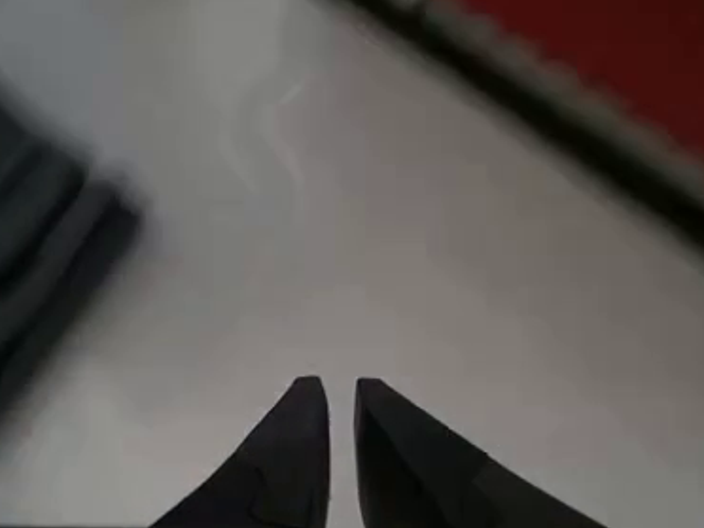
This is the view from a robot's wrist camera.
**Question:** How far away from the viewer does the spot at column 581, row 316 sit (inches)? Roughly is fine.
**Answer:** approx. 15 inches

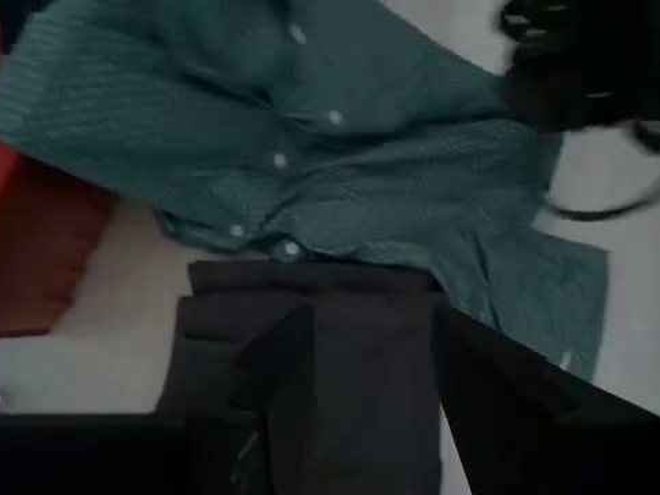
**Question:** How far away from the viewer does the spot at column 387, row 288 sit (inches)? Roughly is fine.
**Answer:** approx. 16 inches

